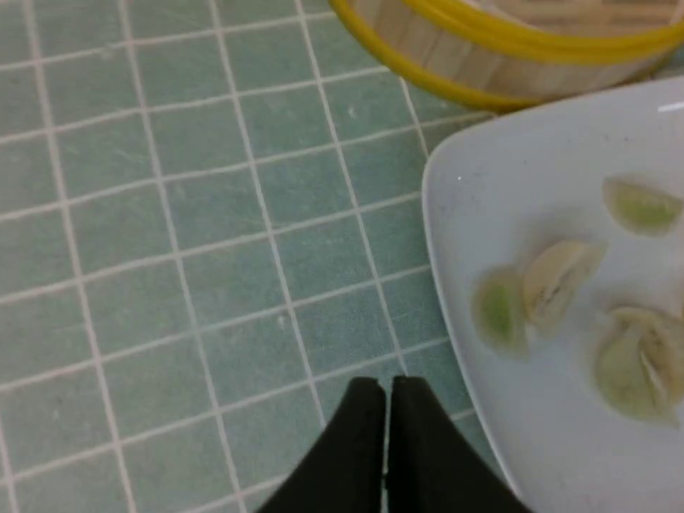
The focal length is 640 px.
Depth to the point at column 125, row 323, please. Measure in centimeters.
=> about 32.3 cm
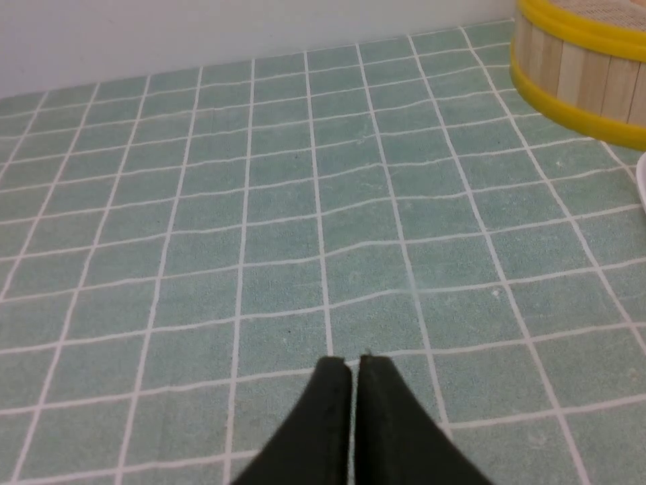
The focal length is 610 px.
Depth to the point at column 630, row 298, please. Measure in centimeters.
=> about 29.7 cm
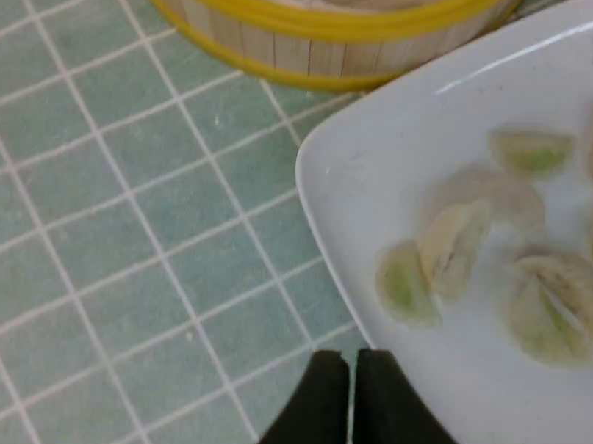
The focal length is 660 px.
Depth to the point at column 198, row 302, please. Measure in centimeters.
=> about 35.2 cm
